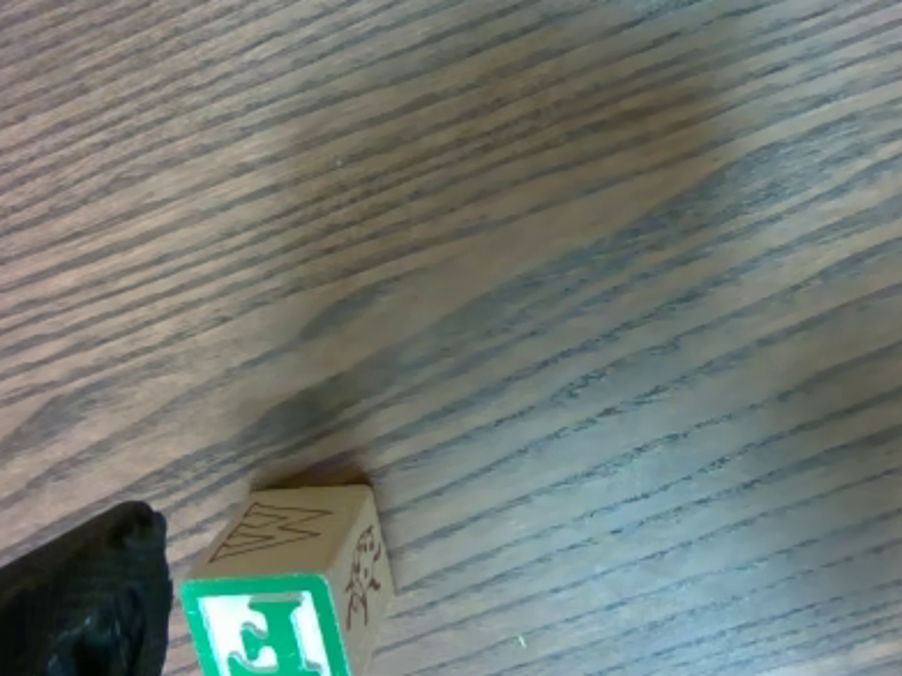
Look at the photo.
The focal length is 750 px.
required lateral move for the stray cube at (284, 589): Left.
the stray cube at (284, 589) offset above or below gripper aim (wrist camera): Down 1.6 inches.
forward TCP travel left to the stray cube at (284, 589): 1.2 inches.
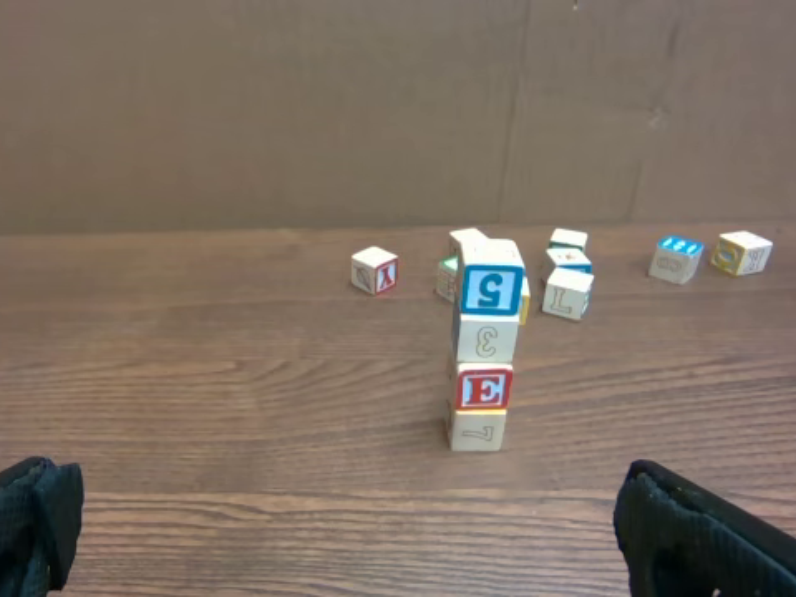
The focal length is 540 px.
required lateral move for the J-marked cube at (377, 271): Right.
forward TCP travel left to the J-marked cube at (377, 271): 14.2 inches.
